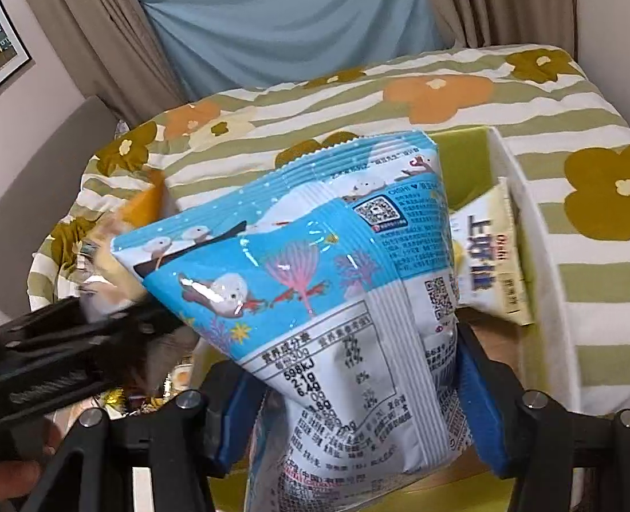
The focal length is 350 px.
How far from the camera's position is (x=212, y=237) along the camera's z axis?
0.304 feet

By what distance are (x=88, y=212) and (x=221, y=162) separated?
1.894ft

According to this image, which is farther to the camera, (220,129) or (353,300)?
(220,129)

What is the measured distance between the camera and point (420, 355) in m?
0.085

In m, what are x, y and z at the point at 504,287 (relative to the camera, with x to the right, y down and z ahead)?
(0.142, 0.025, 0.237)

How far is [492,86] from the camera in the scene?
0.761 meters

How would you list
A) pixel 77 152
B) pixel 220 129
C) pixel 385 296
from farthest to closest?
pixel 77 152 → pixel 220 129 → pixel 385 296

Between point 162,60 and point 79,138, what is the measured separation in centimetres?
54.0

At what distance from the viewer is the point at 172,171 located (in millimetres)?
1172

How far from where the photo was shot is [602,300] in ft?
1.325

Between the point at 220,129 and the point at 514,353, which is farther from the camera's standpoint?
the point at 220,129

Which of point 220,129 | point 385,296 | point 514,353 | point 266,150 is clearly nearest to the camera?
point 385,296

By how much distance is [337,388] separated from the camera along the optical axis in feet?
0.262

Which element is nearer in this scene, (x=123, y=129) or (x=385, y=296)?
(x=385, y=296)

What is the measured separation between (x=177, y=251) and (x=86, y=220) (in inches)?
51.38

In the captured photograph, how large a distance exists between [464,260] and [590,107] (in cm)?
73.4

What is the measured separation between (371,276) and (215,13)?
65.35 inches

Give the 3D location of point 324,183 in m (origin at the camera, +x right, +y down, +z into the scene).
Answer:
(0.003, -0.021, 0.101)

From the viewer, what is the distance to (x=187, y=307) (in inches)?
3.45

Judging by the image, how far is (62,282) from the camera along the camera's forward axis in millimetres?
945

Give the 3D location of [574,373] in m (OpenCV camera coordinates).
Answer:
(0.132, 0.063, 0.138)

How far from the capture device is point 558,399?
15.5 centimetres

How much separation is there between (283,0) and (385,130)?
0.894 meters
